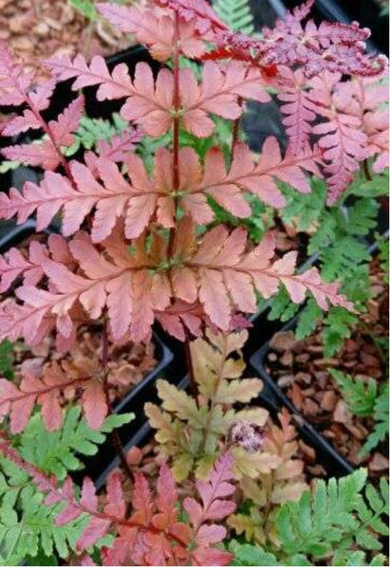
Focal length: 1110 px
Please report the distance between the lens and the fern at pixel 213,414. 42.4 centimetres
How far away from the viewer does the red stem at pixel 175,129 sit? 34.0 centimetres
What's the camera depth reading for point 227,355? 43.4 centimetres
What depth does the camera see the black plastic pot at pixel 262,401 at? 48.1 centimetres
